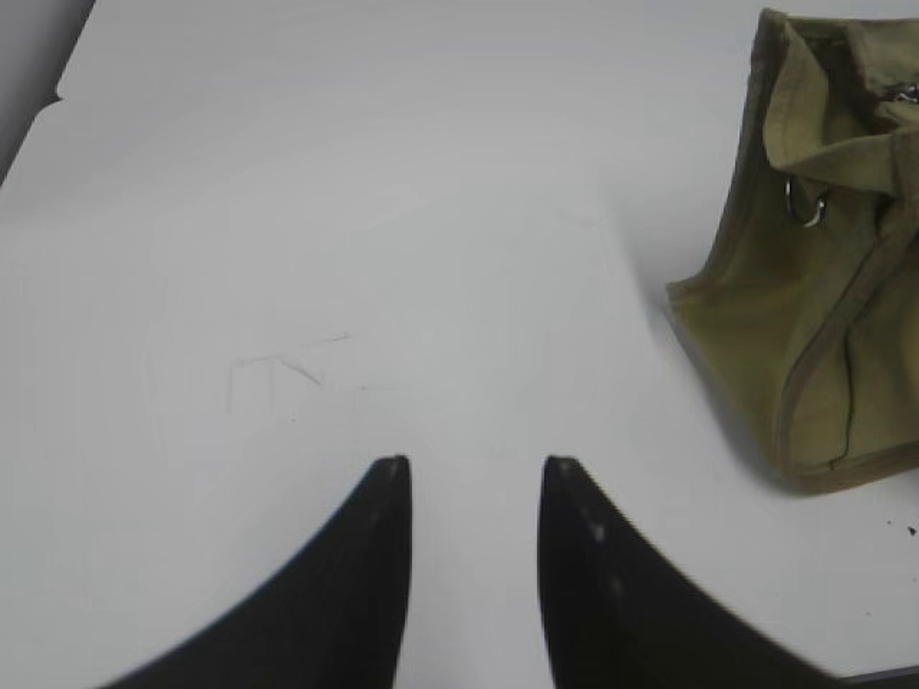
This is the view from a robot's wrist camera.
Q: Robot, how far forward along the tool axis is the bag @ (803, 316) from your fingertips, in cm? A rough figure will do.
A: Estimated 20 cm.
Q: Estimate the left/right move needed to align the gripper with the bag @ (803, 316). Answer in cm. A rough figure will do.
A: Roughly 15 cm right for the bag @ (803, 316).
